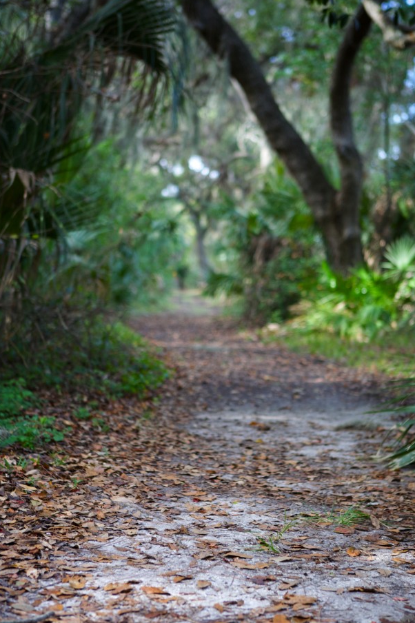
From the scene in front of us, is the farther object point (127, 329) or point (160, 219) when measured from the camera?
point (160, 219)

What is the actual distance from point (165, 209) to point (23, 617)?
20.5 meters

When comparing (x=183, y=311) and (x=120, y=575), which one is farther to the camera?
(x=183, y=311)

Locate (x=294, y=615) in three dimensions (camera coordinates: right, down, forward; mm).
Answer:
(340, 1198, 2496)

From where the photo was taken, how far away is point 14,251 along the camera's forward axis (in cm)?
500

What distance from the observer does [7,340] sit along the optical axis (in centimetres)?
529

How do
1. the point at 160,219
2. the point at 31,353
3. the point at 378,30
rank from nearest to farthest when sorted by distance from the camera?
the point at 31,353 < the point at 378,30 < the point at 160,219

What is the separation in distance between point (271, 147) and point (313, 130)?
22.4ft

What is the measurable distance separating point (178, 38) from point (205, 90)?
629 centimetres

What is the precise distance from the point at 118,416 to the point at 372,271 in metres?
6.86

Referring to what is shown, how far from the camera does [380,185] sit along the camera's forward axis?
43.9 ft

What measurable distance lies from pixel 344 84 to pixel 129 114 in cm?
496

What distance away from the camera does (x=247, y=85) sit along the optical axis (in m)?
11.5

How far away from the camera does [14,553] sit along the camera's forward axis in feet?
9.70

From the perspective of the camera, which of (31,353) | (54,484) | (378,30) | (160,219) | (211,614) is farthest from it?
(160,219)

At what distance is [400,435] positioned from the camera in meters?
5.28

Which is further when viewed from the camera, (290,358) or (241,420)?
(290,358)

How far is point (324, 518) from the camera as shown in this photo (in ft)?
11.8

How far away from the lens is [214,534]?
3.33 meters

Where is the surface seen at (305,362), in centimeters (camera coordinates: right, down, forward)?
(140, 74, 915)

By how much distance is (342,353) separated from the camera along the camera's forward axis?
9398 millimetres

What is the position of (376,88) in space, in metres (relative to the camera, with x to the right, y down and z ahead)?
(4.03, -5.30, 15.25)

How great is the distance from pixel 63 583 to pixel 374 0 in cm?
765
